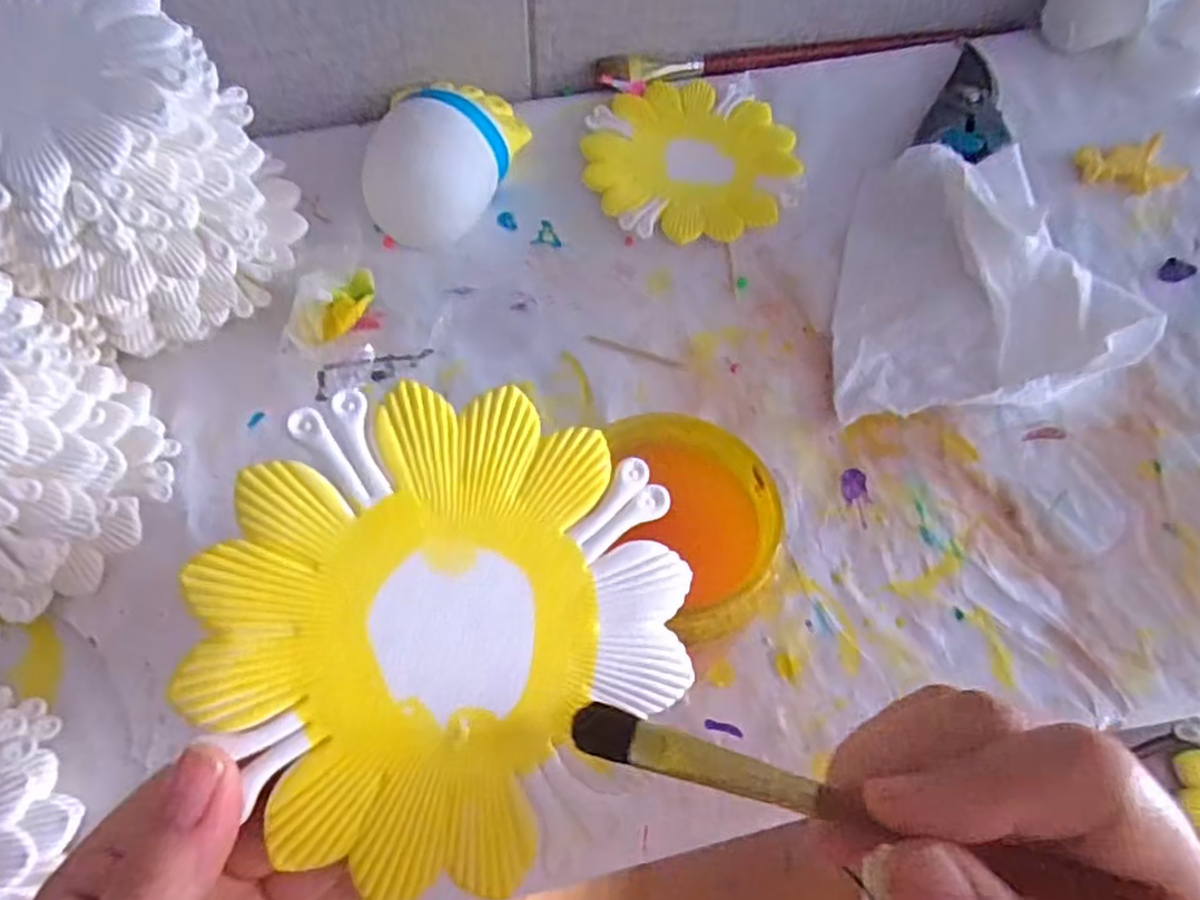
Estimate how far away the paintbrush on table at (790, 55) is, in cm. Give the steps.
Edges: (592, 63), (1017, 29)
Physical size: about 26.8 cm
Size in pixels = sqrt((1017 - 592)^2 + (63 - 29)^2) = 426 px
Focal length: about 740 px
Depth = focal length * physical size / size in pixels = 740 * 26.8 / 426 = 46.6 cm
